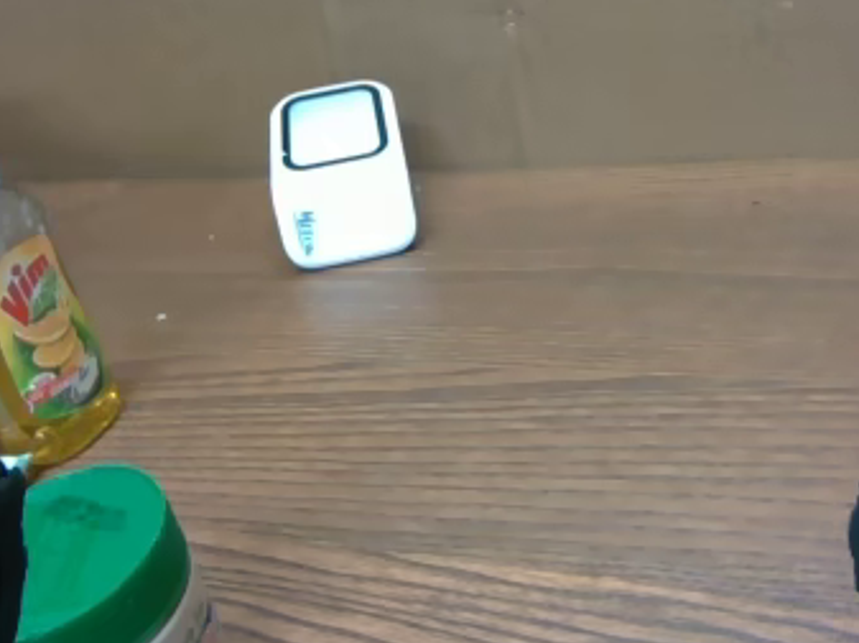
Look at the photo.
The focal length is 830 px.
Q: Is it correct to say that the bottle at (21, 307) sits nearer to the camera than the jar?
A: no
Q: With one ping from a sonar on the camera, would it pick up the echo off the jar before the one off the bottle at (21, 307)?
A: yes
